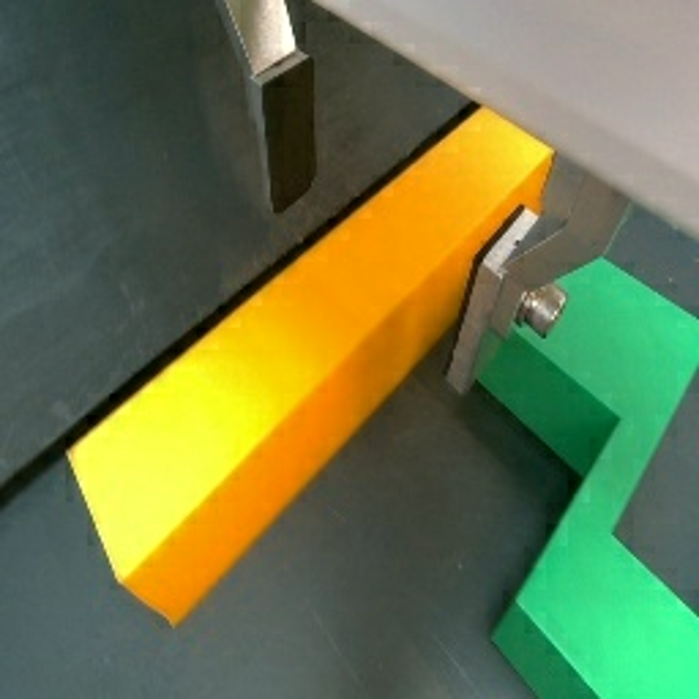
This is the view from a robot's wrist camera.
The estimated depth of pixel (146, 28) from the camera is 0.164 m.
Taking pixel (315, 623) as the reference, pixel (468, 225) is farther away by 0.027 m.
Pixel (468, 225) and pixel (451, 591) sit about 0.095 m from each other.
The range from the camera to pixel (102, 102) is 0.159 m.
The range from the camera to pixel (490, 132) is 0.186 m.
